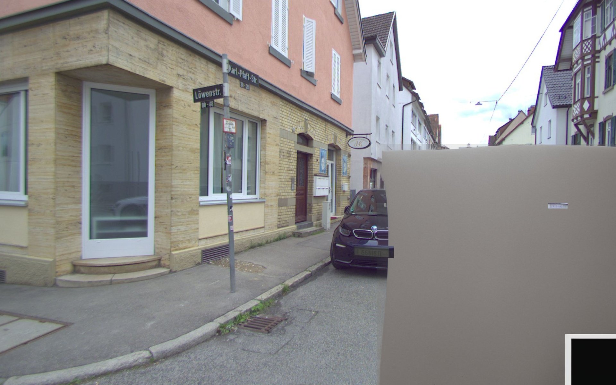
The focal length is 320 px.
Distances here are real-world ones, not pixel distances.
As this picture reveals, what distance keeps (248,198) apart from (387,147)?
15.0m

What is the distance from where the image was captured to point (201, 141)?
6.68 metres

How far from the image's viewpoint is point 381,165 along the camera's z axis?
1999cm

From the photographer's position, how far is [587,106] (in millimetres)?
18126

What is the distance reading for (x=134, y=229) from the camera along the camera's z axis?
5.70 m

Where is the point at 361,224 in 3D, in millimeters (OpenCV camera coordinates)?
(1048, 618, 5760)

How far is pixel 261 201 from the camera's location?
8.03m

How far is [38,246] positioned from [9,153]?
2006 mm

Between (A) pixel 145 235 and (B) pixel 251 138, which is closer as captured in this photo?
(A) pixel 145 235

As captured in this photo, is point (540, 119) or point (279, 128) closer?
point (279, 128)

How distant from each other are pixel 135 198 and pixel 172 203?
719mm

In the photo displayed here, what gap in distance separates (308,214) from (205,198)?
4.87m

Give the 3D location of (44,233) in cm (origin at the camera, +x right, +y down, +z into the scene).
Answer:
(-410, 68, 502)

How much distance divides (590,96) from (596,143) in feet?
8.82

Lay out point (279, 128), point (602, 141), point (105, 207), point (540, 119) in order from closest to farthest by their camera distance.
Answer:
1. point (105, 207)
2. point (279, 128)
3. point (602, 141)
4. point (540, 119)

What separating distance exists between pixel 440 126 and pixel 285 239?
260 feet

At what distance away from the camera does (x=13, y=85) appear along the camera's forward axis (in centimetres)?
552

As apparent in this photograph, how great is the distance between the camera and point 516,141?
54017 millimetres

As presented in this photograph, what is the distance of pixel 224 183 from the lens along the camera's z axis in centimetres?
741

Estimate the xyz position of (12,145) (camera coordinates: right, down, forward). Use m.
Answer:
(-5.43, -0.77, 5.92)

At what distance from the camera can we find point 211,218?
6.38 meters

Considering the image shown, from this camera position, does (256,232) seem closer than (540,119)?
Yes

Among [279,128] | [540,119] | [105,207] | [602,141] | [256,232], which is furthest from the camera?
[540,119]
